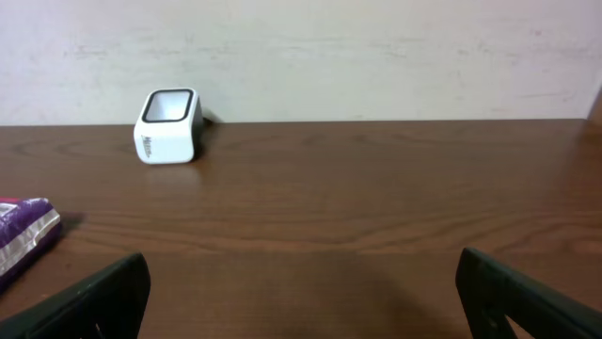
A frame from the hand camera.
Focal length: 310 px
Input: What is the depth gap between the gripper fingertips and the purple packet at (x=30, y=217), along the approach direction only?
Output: Around 0.185 m to go.
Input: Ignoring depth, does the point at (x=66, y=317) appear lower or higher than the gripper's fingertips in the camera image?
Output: The point at (x=66, y=317) is lower in the camera image.
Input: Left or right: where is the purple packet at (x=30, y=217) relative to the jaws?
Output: Left for the purple packet at (x=30, y=217).
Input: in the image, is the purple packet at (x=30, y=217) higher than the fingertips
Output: Yes.
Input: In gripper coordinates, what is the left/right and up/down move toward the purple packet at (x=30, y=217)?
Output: Move the gripper 0.274 m to the left and 0.103 m down.
